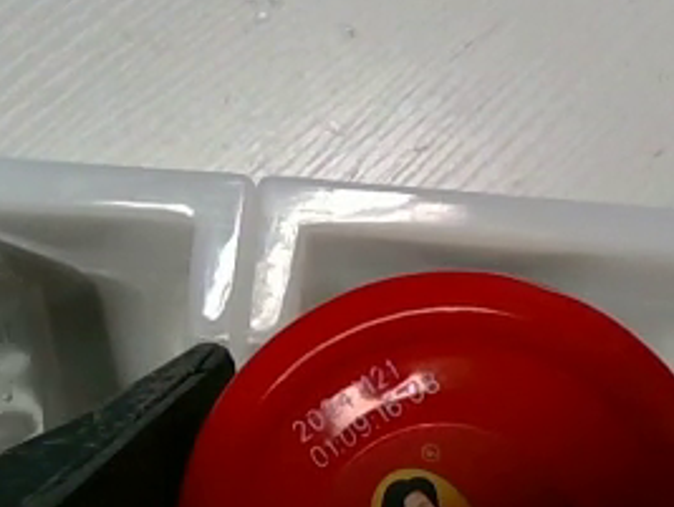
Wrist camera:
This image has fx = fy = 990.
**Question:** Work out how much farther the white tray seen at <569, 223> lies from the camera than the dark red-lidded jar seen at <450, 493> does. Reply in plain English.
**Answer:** The white tray seen at <569, 223> is 81 mm farther back.

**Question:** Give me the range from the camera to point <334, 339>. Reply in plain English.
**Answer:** Close to 112 mm.

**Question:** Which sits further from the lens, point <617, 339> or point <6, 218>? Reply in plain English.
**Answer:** Point <6, 218> is further.

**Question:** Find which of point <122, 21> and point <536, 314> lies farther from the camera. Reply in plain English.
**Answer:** It's point <122, 21>.

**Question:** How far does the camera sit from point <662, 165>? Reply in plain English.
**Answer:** It's roughly 260 mm from the lens.

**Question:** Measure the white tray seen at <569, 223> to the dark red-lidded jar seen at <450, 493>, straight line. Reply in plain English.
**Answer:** Just about 92 mm.

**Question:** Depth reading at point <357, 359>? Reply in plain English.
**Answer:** Around 110 mm.

